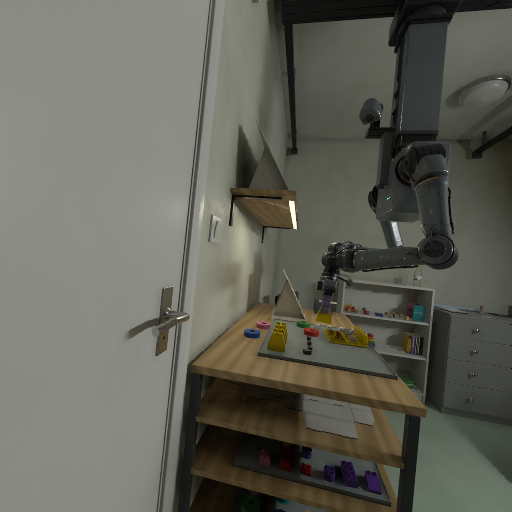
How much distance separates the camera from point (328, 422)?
0.711m

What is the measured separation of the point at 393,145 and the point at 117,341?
1.300 meters

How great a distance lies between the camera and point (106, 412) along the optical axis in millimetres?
406

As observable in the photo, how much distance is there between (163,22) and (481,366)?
9.624 feet

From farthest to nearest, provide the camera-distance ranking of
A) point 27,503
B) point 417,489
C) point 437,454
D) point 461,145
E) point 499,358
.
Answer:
1. point 461,145
2. point 499,358
3. point 437,454
4. point 417,489
5. point 27,503

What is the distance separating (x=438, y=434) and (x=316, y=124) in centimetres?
286.5

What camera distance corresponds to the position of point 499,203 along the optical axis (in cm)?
245.8

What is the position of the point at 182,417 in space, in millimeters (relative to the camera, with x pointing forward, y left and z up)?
(703, 210, -462)

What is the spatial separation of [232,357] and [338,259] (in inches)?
21.75

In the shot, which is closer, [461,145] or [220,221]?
[220,221]

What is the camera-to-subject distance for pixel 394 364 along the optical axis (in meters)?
2.556

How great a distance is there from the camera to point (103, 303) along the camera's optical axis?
37.7 cm

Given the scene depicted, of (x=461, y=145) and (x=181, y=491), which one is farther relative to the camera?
(x=461, y=145)

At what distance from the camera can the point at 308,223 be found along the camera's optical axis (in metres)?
2.786

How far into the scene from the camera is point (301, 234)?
2.796 m

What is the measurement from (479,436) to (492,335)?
0.778 m

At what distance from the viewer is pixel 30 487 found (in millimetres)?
294

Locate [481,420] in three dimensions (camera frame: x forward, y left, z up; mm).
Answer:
(2071, -1897, -1384)

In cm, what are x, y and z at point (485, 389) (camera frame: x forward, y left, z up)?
(204.5, -190.6, -110.9)

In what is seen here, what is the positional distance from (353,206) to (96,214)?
8.967 feet

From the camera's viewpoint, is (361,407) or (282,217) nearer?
(361,407)

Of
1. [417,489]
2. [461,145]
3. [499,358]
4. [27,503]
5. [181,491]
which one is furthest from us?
[461,145]

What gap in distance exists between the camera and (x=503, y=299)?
2.428 m
